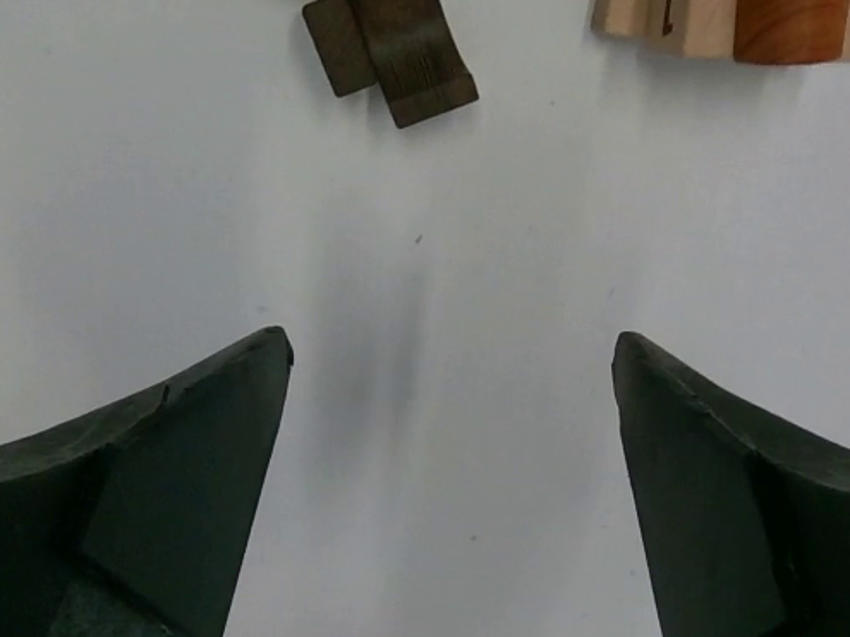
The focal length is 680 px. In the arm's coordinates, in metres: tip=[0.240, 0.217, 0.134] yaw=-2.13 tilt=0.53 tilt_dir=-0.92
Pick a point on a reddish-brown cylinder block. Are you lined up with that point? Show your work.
Reddish-brown cylinder block: at (792, 6)
Going straight down, the gripper lands at: (397, 189)
Offset right in the picture ≈ 0.117 m
Offset up in the picture ≈ 0.067 m
Picture right, in the arm's axes = (cos(yaw), sin(yaw)) = (cos(-2.13), sin(-2.13)) = (-0.531, -0.848)
Picture up, in the arm's axes = (-sin(yaw), cos(yaw)) = (0.848, -0.531)
Move = offset right × picture right + offset up × picture up = 0.117 × (-0.531, -0.848) + 0.067 × (0.848, -0.531) = (-0.005, -0.135) m
New position = tip + move = (0.240, 0.217) + (-0.005, -0.135) = (0.235, 0.082) m
Length of the move = √((-0.005)² + (-0.135)²) = 0.135 m
Lined up (within 0.02 m)? 0.135 ≥ 0.02, so no
